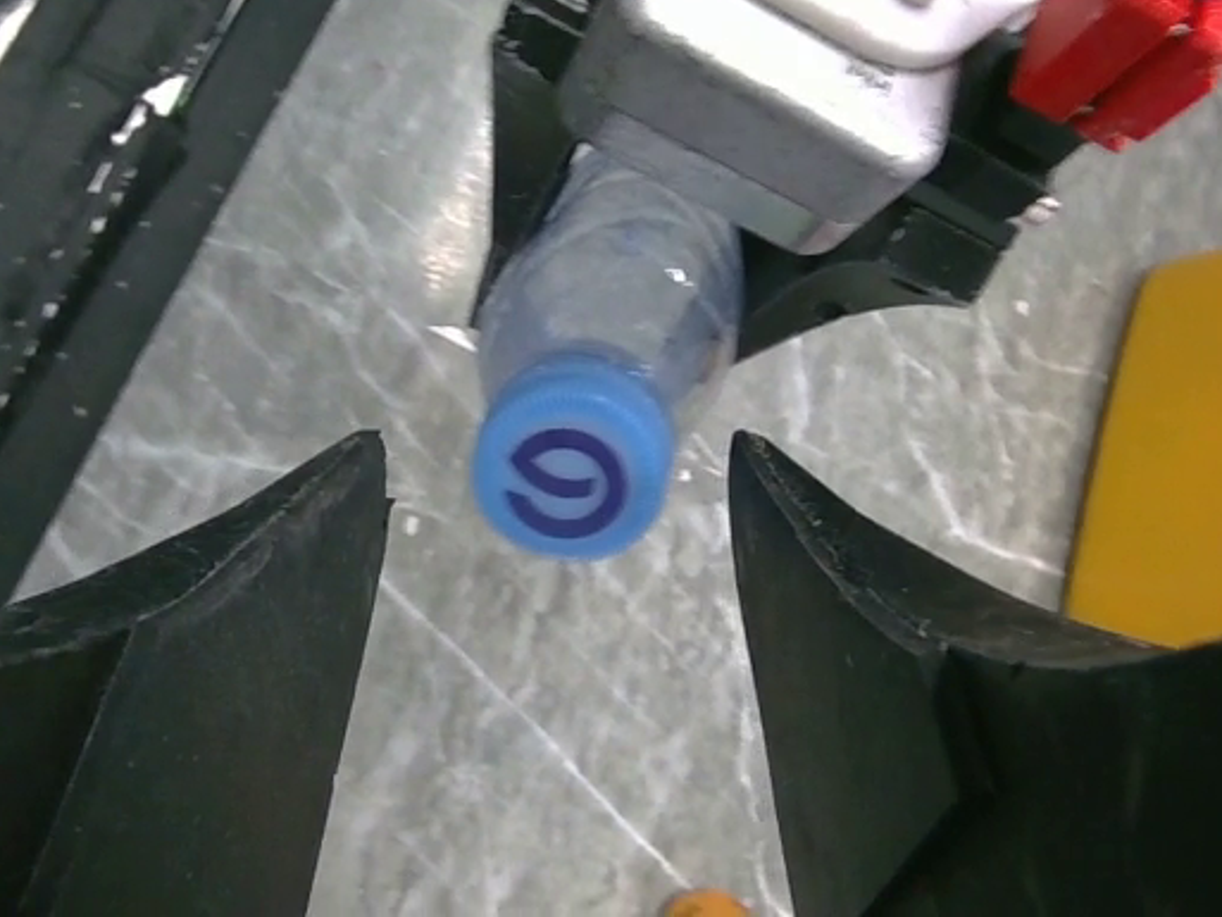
### Is the small blue ridged plastic cap located at [577, 439] under 6 cm wide?
yes

### Given the location of the bottle located at [608, 322], what camera-frame translation (left/right, up/down, forward/back) would bring the small blue ridged plastic cap located at [577, 439] to it?
right 0.5 cm, up 1.8 cm, forward 2.0 cm

